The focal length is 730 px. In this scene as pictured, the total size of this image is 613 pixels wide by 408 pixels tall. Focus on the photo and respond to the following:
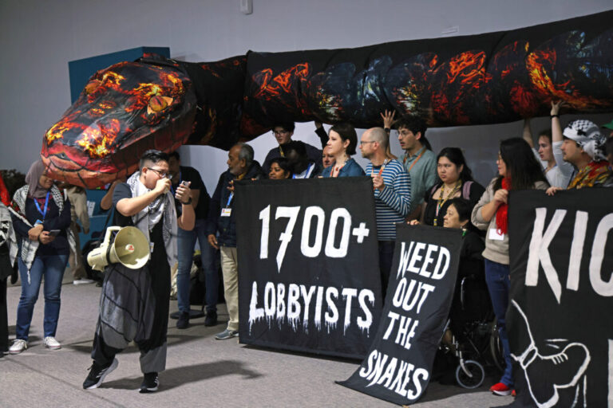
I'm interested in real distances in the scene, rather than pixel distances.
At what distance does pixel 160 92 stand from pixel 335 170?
142 centimetres

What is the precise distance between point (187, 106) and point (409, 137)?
1.68 metres

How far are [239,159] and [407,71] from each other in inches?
65.3

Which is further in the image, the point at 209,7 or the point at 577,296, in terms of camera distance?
the point at 209,7

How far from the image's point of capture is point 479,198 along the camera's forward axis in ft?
15.9

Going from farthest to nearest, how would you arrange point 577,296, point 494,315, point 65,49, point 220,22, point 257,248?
point 65,49 > point 220,22 > point 257,248 > point 494,315 > point 577,296

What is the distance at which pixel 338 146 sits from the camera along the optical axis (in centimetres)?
532

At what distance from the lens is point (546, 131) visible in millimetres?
4938

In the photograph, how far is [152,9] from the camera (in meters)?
9.99

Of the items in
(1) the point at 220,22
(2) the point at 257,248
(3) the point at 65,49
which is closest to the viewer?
(2) the point at 257,248

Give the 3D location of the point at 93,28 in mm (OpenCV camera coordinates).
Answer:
(-3288, -2721, 11352)

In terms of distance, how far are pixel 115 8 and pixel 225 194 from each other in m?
5.81

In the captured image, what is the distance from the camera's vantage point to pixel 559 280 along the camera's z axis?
3906 millimetres

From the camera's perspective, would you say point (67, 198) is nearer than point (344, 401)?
No

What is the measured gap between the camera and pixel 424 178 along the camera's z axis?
5.45 m

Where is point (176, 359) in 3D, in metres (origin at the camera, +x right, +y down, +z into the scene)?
(-0.95, 1.15, 5.39)

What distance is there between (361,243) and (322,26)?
3.31 meters

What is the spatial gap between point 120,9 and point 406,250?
24.8 ft

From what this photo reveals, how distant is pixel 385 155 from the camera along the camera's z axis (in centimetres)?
521

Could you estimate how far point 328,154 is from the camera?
5410 millimetres

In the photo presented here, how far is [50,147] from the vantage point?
16.6 ft

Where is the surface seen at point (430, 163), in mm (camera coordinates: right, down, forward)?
(922, -299, 5453)

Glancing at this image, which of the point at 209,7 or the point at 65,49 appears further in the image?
the point at 65,49
